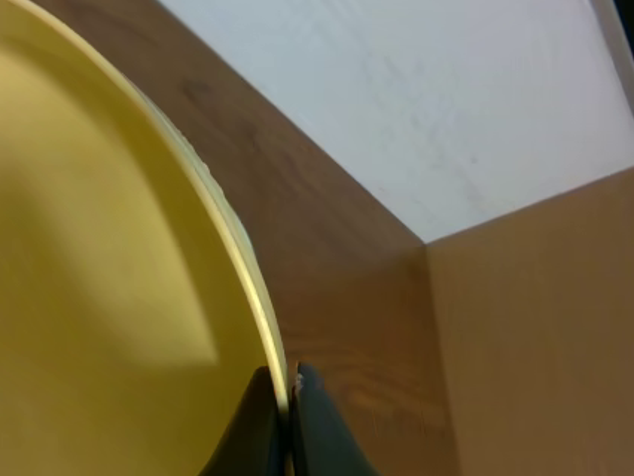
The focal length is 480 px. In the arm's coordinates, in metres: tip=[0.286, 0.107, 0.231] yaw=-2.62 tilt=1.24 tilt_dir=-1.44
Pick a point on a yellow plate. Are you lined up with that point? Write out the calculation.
Yellow plate: pixel (40, 335)
Where the gripper would land if lowered vertically: (185, 426)
Error right in the image ≈ -0.029 m
Error up in the image ≈ 0.020 m
Image right, in the arm's axes = (cos(yaw), sin(yaw)) = (cos(-2.62), sin(-2.62)) = (-0.867, -0.498)
Image up, in the arm's axes = (-sin(yaw), cos(yaw)) = (0.498, -0.867)
Move = error right · image right + error up · image up = -0.029 · (-0.867, -0.498) + 0.020 · (0.498, -0.867) = (0.035, -0.003) m
Goal = tip + move = (0.286, 0.107) + (0.035, -0.003) = (0.321, 0.104) m
Length of the move = √(0.035² + (-0.003)²) = 0.035 m
Lined up (within 0.02 m)? 0.035 ≥ 0.02, so no
